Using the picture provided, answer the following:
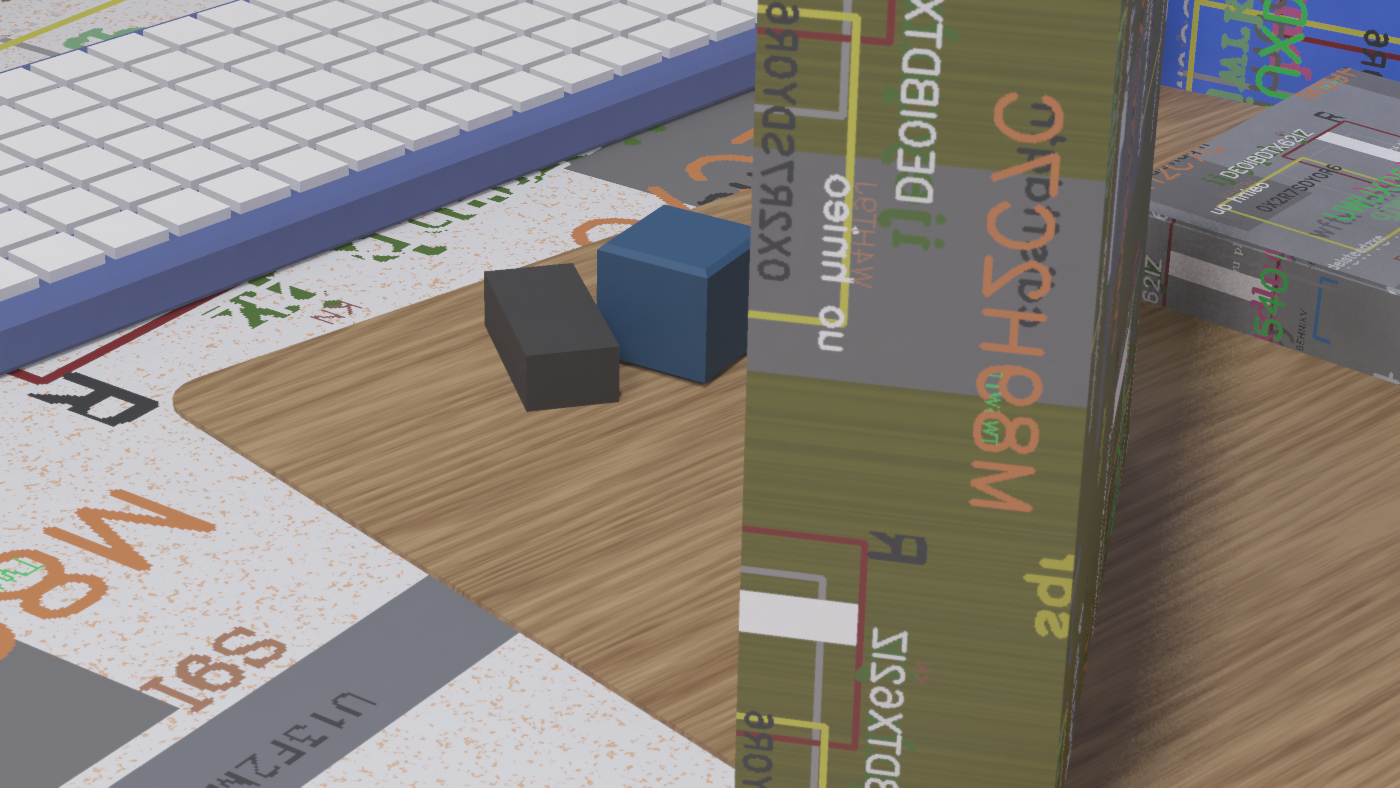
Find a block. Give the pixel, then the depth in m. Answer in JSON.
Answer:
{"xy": [677, 292], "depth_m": 0.720}

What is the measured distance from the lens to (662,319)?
72.5 cm

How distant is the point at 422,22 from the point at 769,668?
381mm

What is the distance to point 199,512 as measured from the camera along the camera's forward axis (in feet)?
2.210

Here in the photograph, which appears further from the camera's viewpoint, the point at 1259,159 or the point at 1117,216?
the point at 1259,159

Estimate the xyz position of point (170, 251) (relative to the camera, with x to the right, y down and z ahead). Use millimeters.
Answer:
(-126, -34, 758)

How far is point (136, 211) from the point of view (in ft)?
2.553

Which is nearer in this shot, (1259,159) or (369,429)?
(369,429)

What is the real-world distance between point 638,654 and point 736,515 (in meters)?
0.060

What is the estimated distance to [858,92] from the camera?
50.1 centimetres

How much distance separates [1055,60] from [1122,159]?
2.14 inches

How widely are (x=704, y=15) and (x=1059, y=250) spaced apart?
0.407 m

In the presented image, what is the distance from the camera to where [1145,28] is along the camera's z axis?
572 millimetres

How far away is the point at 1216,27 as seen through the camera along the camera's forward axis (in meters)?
0.886

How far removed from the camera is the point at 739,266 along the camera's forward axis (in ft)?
2.384

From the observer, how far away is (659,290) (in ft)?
2.369

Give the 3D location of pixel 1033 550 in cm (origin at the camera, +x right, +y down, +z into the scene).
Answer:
(5.6, 2.6, 53.1)

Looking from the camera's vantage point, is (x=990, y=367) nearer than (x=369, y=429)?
Yes
